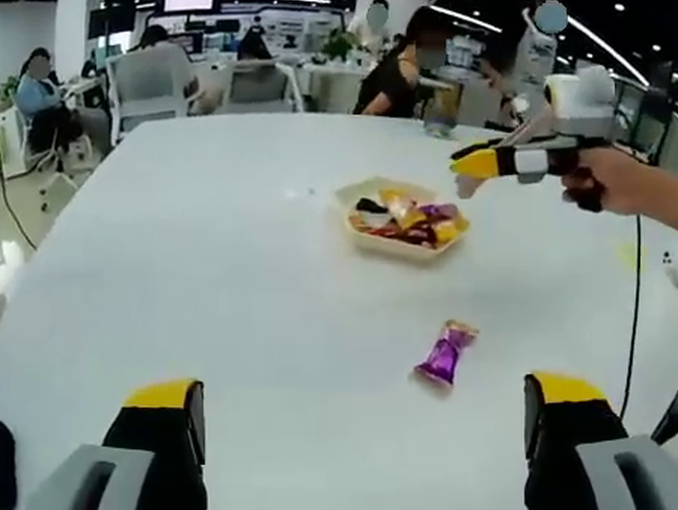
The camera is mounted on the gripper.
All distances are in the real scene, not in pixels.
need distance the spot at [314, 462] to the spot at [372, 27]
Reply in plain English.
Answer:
Straight-line distance, the spot at [314, 462] to the spot at [372, 27]: 4250 mm.
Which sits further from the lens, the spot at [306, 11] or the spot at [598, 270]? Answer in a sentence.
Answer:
Between the spot at [598, 270] and the spot at [306, 11], the one lying at greater depth is the spot at [306, 11].
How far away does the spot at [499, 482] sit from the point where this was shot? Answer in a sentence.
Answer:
The spot at [499, 482] has a depth from the camera of 192 mm.
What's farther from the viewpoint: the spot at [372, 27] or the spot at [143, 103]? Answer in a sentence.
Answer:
Seen from the camera, of the spot at [372, 27] and the spot at [143, 103] the further one is the spot at [372, 27].
